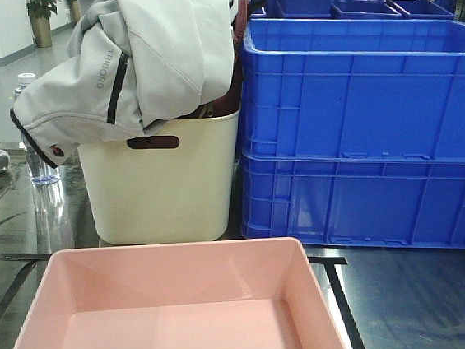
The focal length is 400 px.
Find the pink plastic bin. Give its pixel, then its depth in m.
(261, 299), 0.574 m
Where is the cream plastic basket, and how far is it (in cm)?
(173, 183), 62.6 cm
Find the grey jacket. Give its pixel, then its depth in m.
(144, 51), 0.459 m
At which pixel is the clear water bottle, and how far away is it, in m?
(44, 173), 0.865 m
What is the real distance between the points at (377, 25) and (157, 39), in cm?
54.3
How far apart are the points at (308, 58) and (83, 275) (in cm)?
42.0
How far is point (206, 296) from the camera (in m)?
0.565
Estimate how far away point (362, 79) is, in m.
0.567
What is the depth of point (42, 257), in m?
0.671
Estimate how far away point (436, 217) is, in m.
0.660
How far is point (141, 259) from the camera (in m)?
0.533
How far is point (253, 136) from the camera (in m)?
0.613
